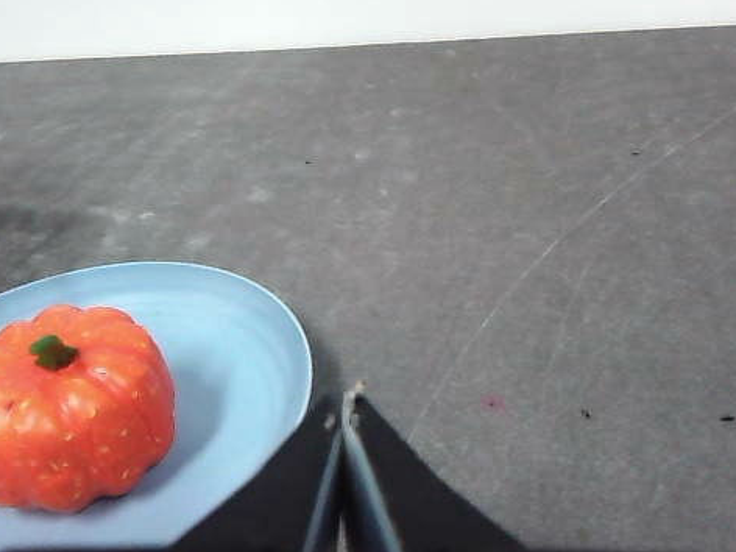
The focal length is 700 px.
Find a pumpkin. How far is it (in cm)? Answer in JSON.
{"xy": [60, 407], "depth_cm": 23.9}
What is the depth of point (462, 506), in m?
0.09
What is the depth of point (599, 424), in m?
0.28
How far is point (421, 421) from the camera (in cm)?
29.1
